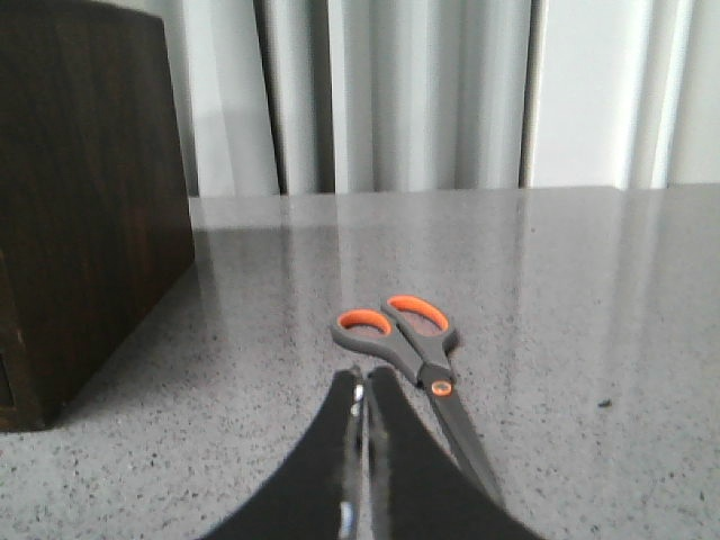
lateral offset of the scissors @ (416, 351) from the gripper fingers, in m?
right 0.034 metres
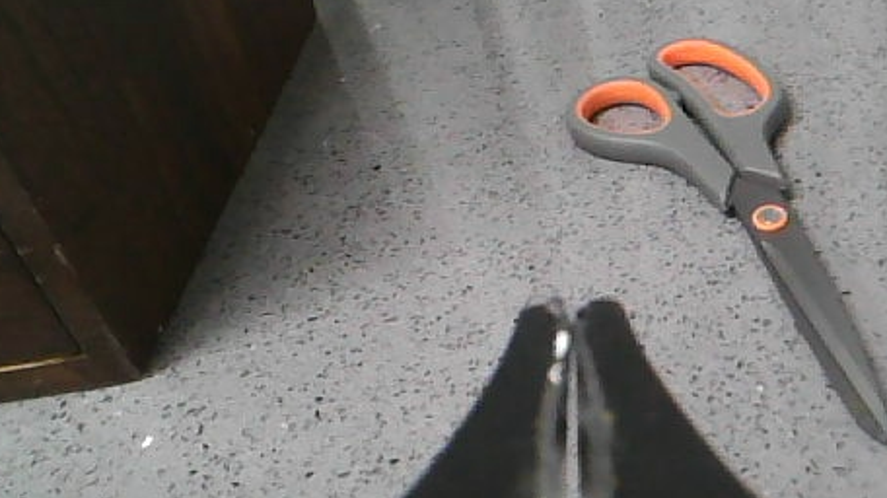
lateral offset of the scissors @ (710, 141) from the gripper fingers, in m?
right 0.053 metres
